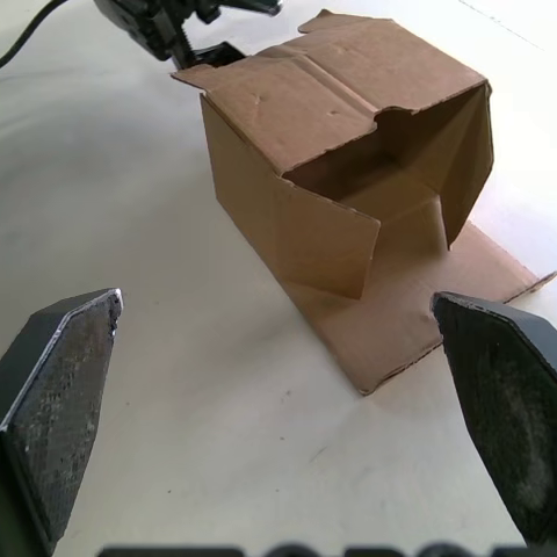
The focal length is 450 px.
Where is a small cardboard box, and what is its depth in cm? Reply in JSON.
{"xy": [348, 134], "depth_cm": 18.2}
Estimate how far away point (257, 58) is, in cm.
22.5
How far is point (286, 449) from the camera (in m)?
0.183
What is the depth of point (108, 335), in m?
0.094
